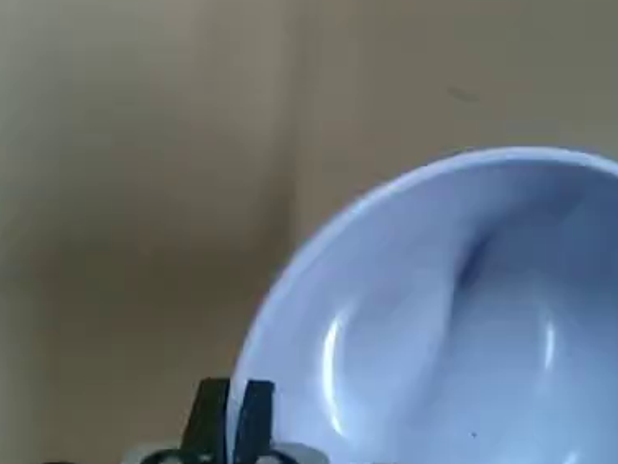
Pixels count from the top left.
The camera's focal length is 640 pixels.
Camera distance of the bowl at pixel (516, 366)? Roughly is fine.
18 cm
Say the depth of the spot at pixel (234, 306). Roughly is fine.
26 cm
Is the spot at pixel (66, 37) farther from the camera than the spot at pixel (549, 402), or is it the other way around?
the spot at pixel (66, 37)
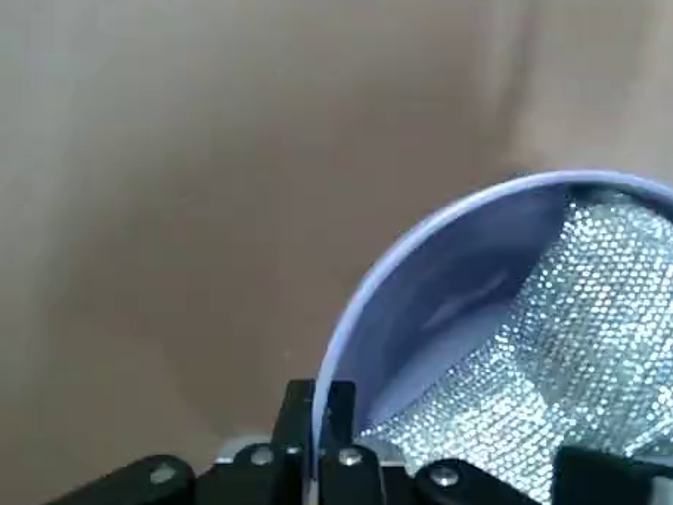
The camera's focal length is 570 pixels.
Camera distance of the purple bowl at pixel (388, 285)? Roughly is fine.
16 cm
Say the depth of the spot at pixel (87, 254). Roughly is fine.
19 cm
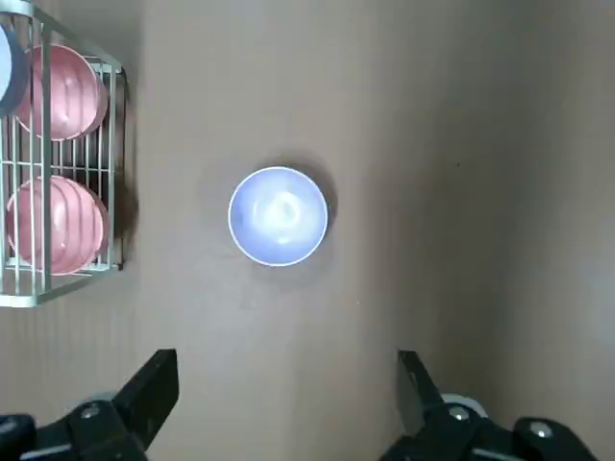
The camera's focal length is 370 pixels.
Camera distance of the spot at pixel (159, 424)? Roughly is fine.
13 cm
Say the depth of the spot at pixel (558, 343). Roughly is fine.
57 cm
